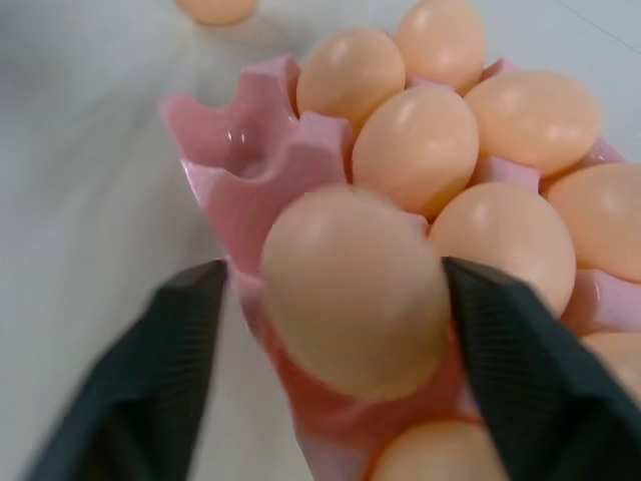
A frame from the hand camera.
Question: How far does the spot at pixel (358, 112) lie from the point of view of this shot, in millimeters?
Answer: Around 129 millimeters

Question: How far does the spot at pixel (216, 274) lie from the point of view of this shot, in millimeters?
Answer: Around 88 millimeters

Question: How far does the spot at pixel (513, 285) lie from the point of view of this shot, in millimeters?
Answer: Around 75 millimeters

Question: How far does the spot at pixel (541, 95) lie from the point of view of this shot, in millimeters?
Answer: Around 119 millimeters

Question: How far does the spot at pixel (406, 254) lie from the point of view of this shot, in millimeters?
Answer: Around 87 millimeters

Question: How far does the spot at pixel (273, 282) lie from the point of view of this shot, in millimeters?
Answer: Around 90 millimeters

